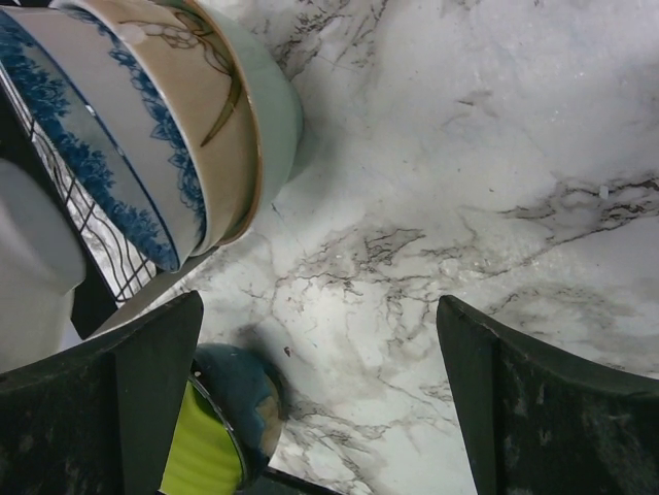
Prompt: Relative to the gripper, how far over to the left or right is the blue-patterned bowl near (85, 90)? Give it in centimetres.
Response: 7.0 centimetres left

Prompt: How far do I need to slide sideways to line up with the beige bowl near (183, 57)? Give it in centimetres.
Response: 4.8 centimetres left

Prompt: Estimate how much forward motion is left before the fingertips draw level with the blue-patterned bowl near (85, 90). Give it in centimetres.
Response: ~3.6 centimetres

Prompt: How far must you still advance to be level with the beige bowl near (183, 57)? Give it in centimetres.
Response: ~6.5 centimetres

